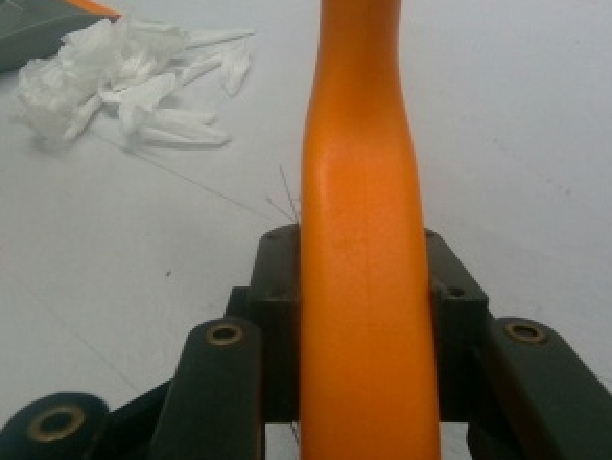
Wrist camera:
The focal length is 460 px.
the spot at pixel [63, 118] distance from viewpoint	0.28 metres
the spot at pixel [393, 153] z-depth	0.09 metres
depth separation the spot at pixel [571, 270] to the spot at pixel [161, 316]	0.03 metres
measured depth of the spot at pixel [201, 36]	0.33 metres
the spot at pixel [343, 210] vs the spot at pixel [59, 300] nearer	The spot at pixel [343, 210]
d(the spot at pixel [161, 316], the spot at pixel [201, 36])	0.22 metres
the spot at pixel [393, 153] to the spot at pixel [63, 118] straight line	0.27 metres
